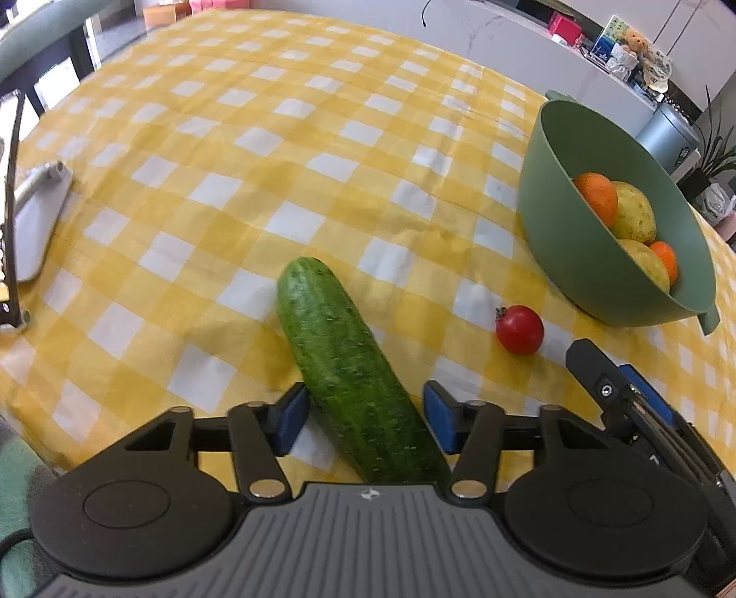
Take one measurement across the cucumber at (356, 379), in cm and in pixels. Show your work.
True size ≈ 3.5 cm
Edge pixels: (314, 405), (387, 361)
Apparent size = √((387 − 314)² + (405 − 361)²) = 85 px
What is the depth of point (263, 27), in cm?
33.5
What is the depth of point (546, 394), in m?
0.188
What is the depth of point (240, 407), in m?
0.097
